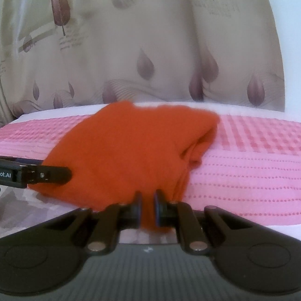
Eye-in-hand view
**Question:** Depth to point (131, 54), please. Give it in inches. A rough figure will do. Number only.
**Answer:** 17

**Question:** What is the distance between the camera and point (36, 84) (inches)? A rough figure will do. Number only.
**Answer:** 22

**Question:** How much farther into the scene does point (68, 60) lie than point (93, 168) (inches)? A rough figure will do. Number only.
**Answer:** 11

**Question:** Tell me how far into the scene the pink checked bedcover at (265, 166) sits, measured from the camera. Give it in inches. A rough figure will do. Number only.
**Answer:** 7

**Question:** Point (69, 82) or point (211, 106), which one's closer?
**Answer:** point (211, 106)

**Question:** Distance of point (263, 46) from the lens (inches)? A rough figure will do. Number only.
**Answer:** 12

